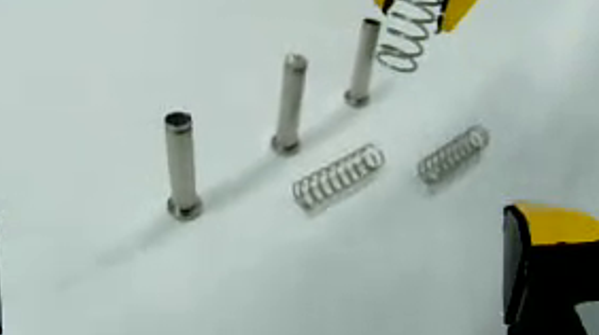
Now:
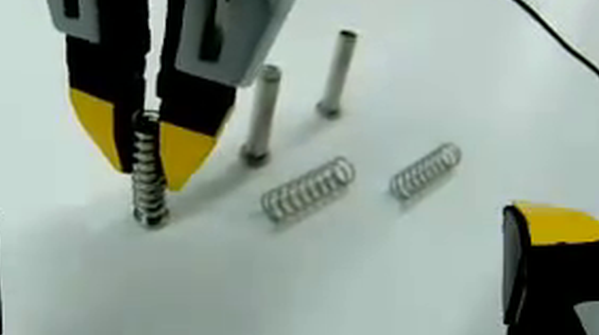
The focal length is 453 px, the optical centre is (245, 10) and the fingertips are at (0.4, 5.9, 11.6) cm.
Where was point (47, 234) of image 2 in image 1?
[82, 229]
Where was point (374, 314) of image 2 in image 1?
[406, 299]
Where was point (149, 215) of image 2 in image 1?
[182, 206]
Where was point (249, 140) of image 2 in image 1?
[279, 131]
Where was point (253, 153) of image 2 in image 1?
[284, 143]
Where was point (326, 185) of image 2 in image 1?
[356, 171]
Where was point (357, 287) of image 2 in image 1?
[389, 272]
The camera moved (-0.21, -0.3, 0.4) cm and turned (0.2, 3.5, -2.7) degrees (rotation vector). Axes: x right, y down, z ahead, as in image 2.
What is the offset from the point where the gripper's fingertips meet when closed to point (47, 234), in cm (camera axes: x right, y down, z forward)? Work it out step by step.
Same point in image 1: (82, 229)
Lens distortion: too large to triangulate
Depth by eye ≈ 17.6 cm
Right of the camera ≈ -9.1 cm
Down from the camera ≈ 10.4 cm
From the fingertips = (right, down, depth) − fingertips = (-9.1, 10.4, 17.6) − (0.4, 5.9, 11.6) = (-9.5, 4.5, 6.0) cm
Between the fingers? no
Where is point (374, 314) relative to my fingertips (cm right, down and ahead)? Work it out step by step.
Same point in image 1: (406, 299)
Lens distortion: too large to triangulate
Depth by eye ≈ 15.8 cm
Right of the camera ≈ 5.6 cm
Down from the camera ≈ 13.3 cm
From the fingertips = (right, down, depth) − fingertips = (5.6, 13.3, 15.8) − (0.4, 5.9, 11.6) = (5.2, 7.4, 4.2) cm
Between the fingers? no
